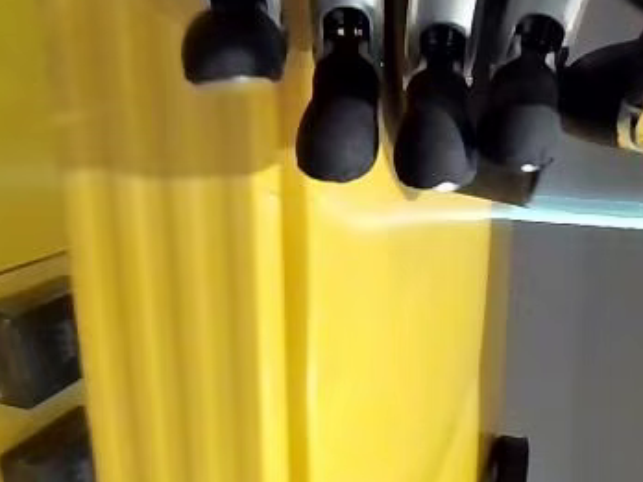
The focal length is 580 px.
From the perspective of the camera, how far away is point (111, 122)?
0.124 metres

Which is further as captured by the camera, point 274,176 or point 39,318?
point 39,318

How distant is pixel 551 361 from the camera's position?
822mm

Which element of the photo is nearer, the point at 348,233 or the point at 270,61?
the point at 270,61

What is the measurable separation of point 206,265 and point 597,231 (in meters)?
0.745

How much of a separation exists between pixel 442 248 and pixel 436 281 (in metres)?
0.016

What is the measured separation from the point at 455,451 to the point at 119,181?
0.276 meters

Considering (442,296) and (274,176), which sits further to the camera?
(442,296)

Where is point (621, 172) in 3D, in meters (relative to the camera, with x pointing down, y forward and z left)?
(-0.091, 0.722, -0.401)

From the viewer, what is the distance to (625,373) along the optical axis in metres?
0.787

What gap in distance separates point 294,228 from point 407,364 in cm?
11.1

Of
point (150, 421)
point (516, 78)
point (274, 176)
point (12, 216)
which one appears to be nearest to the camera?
point (516, 78)

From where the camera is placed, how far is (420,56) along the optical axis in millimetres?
99

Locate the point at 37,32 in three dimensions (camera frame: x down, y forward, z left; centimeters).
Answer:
(-21.0, 60.8, 27.9)

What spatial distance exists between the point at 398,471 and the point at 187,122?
6.25 inches

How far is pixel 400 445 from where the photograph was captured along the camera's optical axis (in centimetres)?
21.7

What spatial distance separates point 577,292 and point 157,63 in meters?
0.784

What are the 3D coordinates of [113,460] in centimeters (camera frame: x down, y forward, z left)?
(5.6, 16.1, 5.2)

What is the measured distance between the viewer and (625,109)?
89mm

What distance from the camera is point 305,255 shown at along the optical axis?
0.127 meters

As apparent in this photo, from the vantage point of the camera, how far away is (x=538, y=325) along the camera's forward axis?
0.817 m

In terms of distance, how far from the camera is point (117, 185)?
13.0cm

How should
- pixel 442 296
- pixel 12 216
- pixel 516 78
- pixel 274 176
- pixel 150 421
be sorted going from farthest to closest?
pixel 12 216
pixel 442 296
pixel 150 421
pixel 274 176
pixel 516 78
